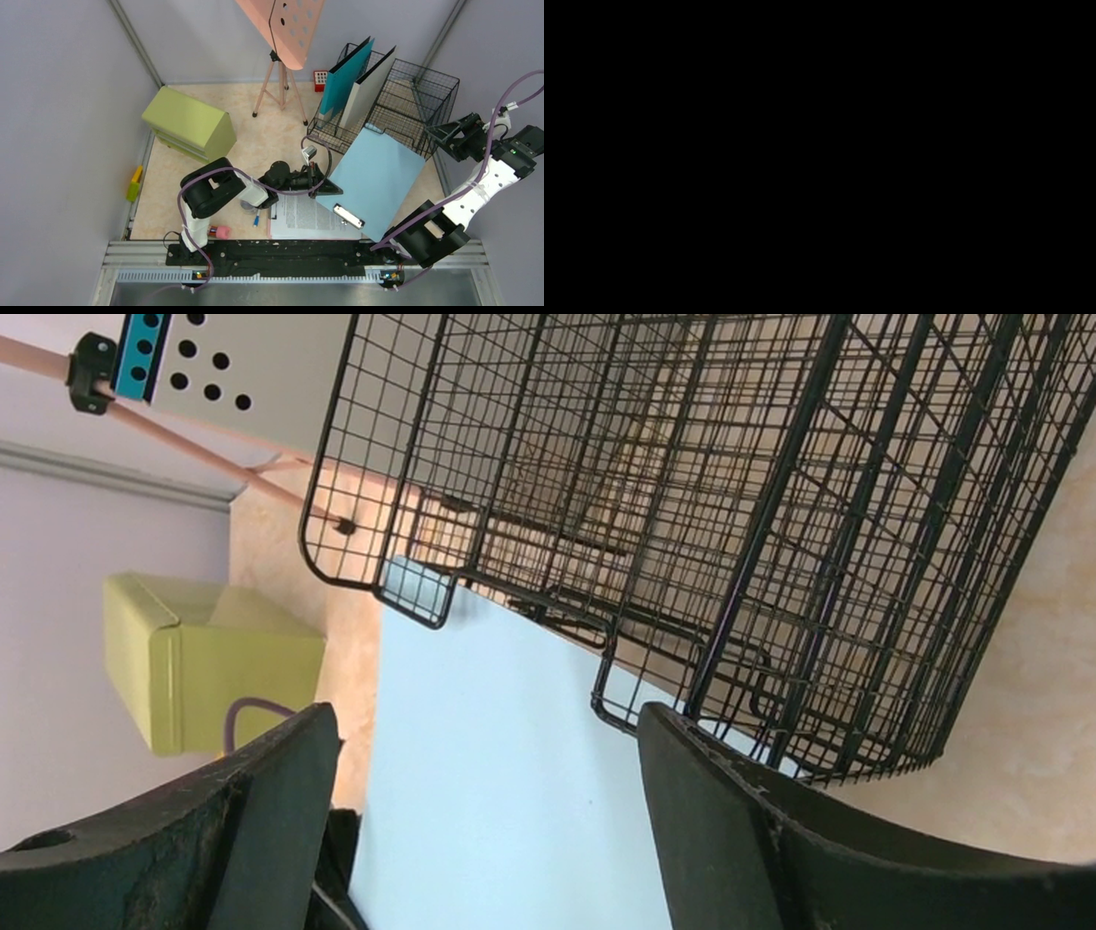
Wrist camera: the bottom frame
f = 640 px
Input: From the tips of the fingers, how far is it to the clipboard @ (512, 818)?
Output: 15.7 cm
